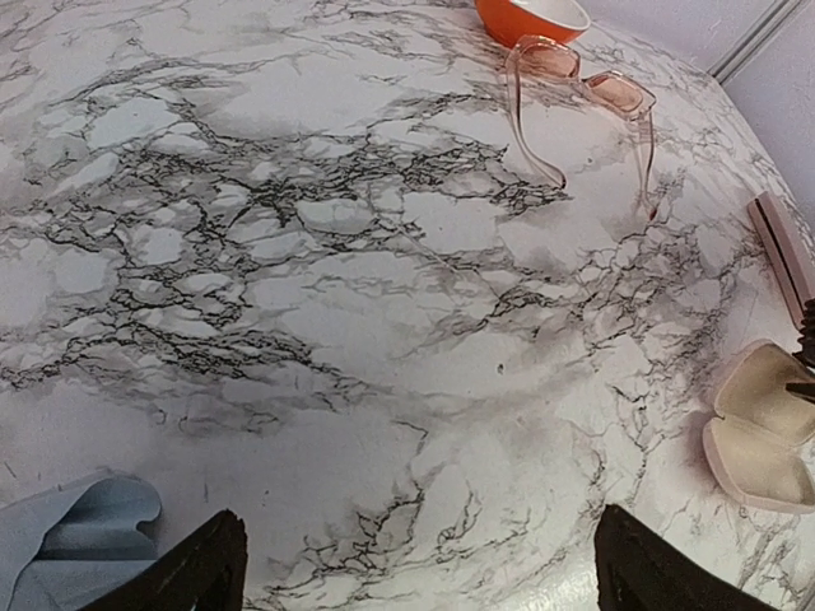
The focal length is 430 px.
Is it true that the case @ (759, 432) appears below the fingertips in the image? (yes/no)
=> No
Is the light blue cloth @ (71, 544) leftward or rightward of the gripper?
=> left
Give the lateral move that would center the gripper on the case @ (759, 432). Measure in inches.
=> 10.3 to the right
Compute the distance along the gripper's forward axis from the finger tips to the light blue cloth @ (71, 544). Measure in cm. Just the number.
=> 0.7
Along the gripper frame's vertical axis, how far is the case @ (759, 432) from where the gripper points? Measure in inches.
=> 3.9 down
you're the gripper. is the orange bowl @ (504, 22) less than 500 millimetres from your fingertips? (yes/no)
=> Yes
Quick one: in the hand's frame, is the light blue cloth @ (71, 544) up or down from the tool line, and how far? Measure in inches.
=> 1.9 down
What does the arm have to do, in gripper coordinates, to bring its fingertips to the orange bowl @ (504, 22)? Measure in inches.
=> 2.9 to the right, 7.4 up and 12.6 forward
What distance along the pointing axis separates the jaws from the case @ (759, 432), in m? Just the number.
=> 0.127
